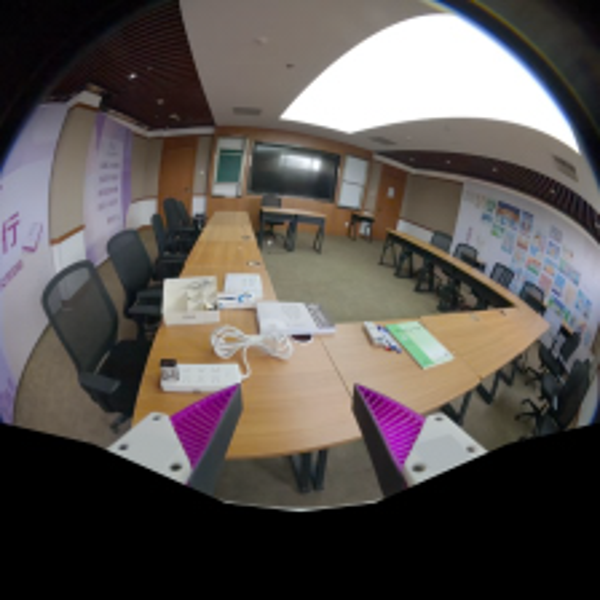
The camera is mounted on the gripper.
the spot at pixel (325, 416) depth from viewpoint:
54.0 cm.
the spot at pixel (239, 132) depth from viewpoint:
437.3 cm.
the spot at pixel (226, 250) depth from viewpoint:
158.2 cm.
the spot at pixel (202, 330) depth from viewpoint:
76.6 cm.
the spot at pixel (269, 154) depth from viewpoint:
488.2 cm.
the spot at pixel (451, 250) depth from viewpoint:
504.1 cm.
